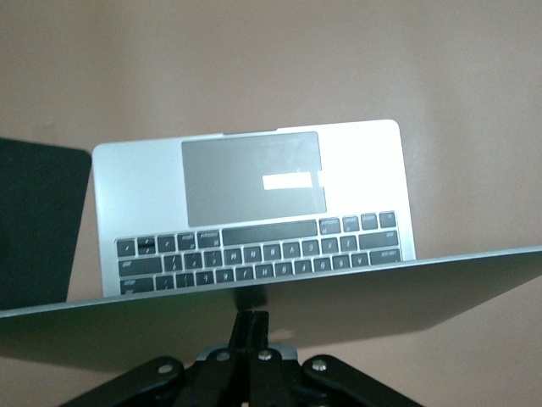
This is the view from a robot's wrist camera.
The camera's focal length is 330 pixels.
viewer distance to the trackpad seen at x=254, y=178: 0.323 m
true width of the trackpad seen at x=254, y=178: 0.083 m
the trackpad seen at x=254, y=178 length estimate: 0.133 m
